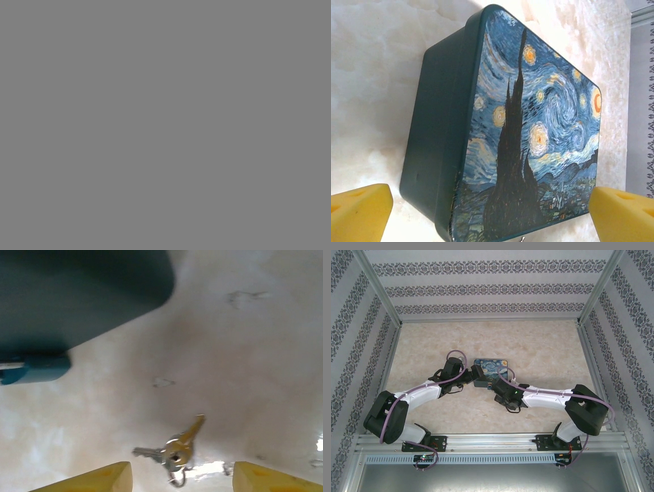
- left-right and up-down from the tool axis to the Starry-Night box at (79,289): 2.9 centimeters left and 7.0 centimeters up
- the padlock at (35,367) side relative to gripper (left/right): Left
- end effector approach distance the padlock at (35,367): 3.2 centimeters
